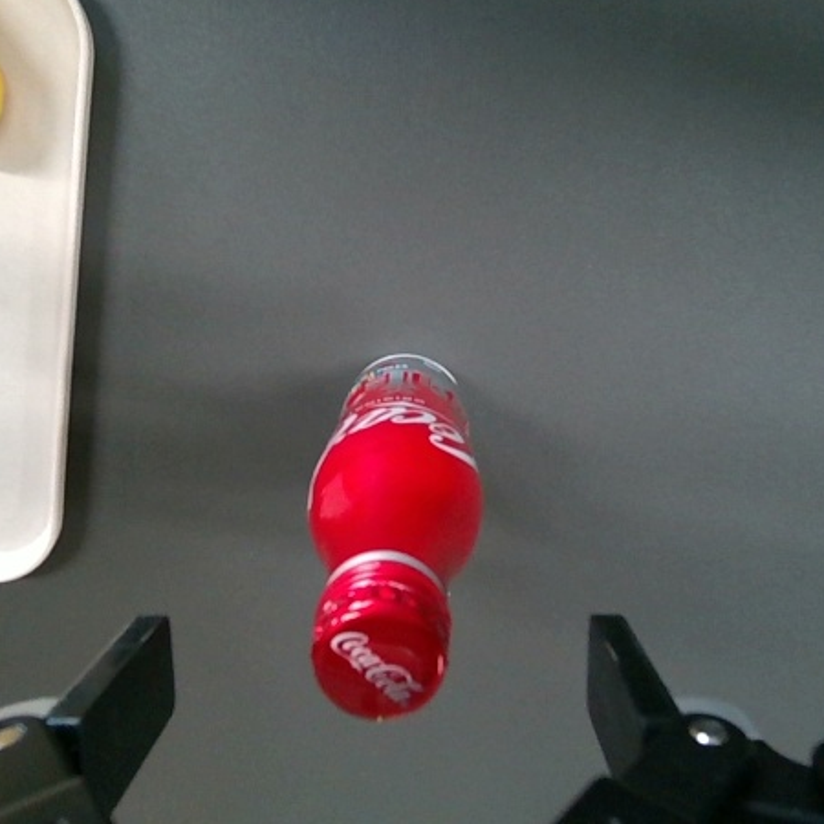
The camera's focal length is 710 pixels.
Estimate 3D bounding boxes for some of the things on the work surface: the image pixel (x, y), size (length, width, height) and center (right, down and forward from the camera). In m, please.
1. red coca-cola bottle: [394, 508]; [0.043, 0.040, 0.184]; [-0.004, 0.014, 0.223] m

